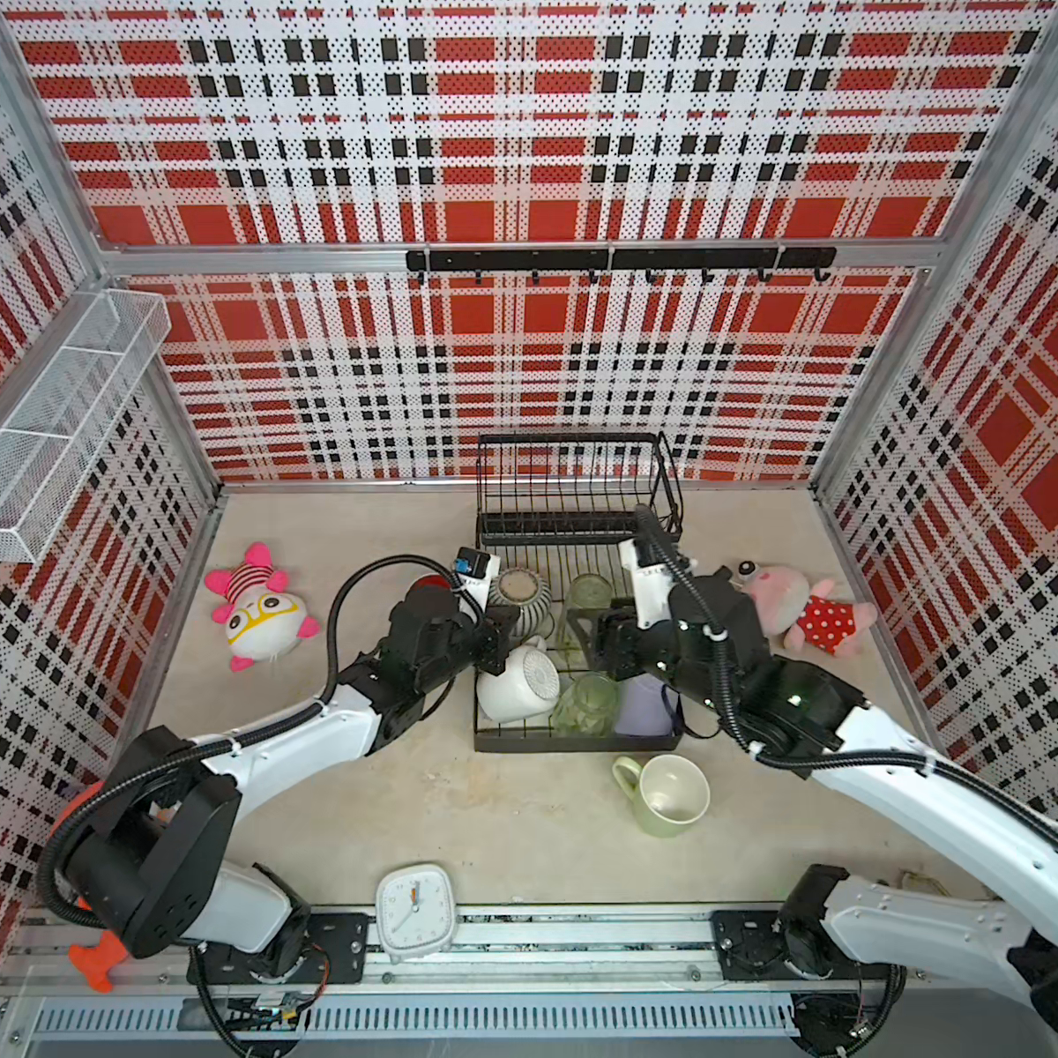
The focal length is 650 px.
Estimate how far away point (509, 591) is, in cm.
95.2
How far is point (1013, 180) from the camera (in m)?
0.819
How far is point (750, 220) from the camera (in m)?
0.896
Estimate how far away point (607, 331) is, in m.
1.042
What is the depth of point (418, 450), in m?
1.241
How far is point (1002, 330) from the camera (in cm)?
84.3
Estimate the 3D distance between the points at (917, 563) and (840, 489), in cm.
25.1
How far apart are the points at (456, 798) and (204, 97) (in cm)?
93.2
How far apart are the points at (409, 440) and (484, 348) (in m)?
0.251
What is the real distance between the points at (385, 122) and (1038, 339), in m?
0.840
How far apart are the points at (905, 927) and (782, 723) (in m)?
0.240
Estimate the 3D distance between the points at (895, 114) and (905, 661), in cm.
77.9
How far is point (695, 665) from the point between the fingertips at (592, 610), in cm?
19.7
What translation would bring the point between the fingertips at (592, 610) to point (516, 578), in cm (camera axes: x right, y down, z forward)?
-7.9, -2.5, 22.6
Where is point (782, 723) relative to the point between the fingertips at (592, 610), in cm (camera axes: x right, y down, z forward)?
11.1, 6.5, -23.8
